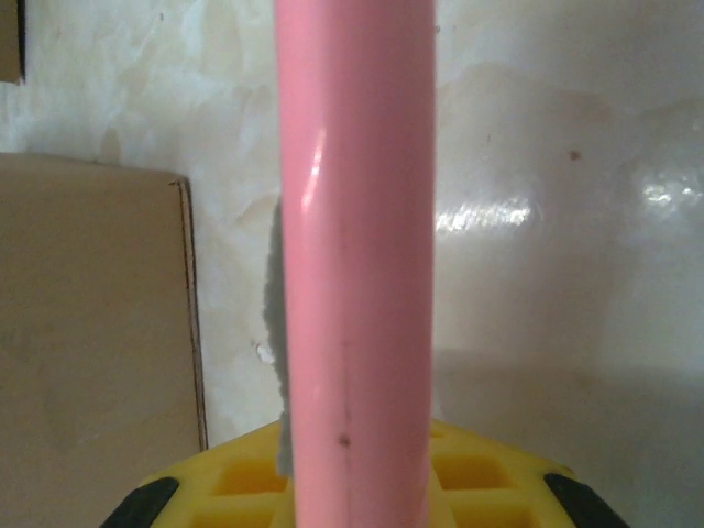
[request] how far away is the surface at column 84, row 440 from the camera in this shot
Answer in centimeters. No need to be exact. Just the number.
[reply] 14
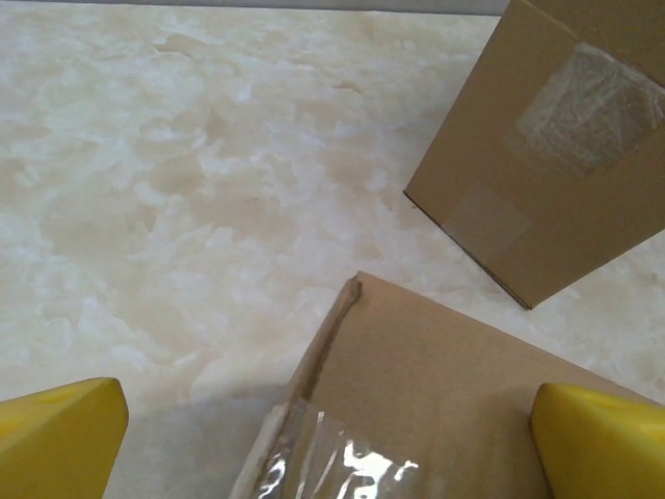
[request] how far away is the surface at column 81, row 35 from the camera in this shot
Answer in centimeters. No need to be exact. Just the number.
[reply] 35
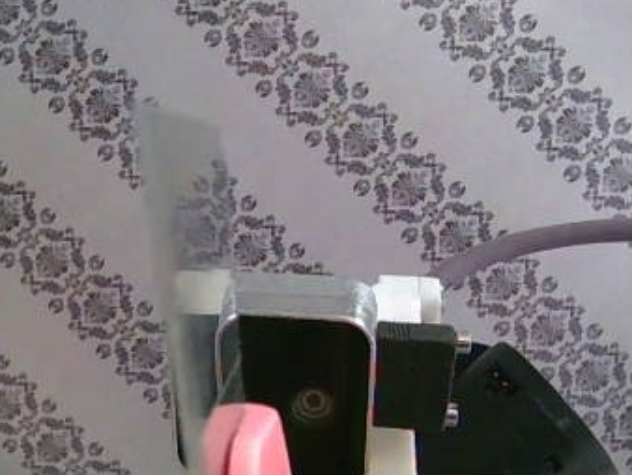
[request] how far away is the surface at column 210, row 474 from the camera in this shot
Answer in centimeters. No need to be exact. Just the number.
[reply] 6
